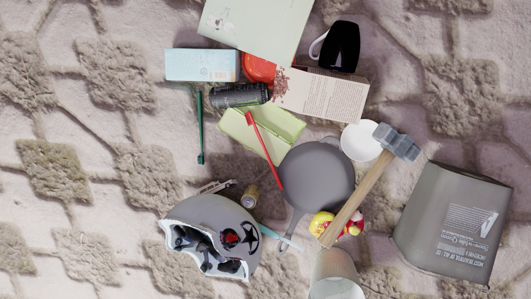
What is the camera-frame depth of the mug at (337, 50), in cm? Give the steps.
Edge pixels: (339, 20), (338, 72)
True size parallel to the image plane: about 11.5 cm
Size in pixels = sqrt((339 - 338)^2 + (72 - 20)^2) = 52 px
Focal length: about 380 px
Distance from the camera = focal length * true size / size in pixels = 380 * 11.5 / 52 = 84.0 cm
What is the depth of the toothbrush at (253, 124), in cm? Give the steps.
Edge pixels: (246, 112), (282, 189)
True size parallel to the image plane: about 21.0 cm
Size in pixels = sqrt((282 - 246)^2 + (189 - 112)^2) = 85 px
Distance from the camera = focal length * true size / size in pixels = 380 * 21.0 / 85 = 93.9 cm
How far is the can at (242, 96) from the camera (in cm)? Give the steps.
Edge pixels: (208, 99), (268, 92)
True size parallel to the image plane: about 14.1 cm
Size in pixels = sqrt((268 - 208)^2 + (99 - 92)^2) = 60 px
Distance from the camera = focal length * true size / size in pixels = 380 * 14.1 / 60 = 89.3 cm
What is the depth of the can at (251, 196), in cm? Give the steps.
Edge pixels: (255, 184), (246, 208)
True size parallel to the image plane: about 6.6 cm
Size in pixels = sqrt((255 - 246)^2 + (208 - 184)^2) = 26 px
Distance from the camera = focal length * true size / size in pixels = 380 * 6.6 / 26 = 96.5 cm
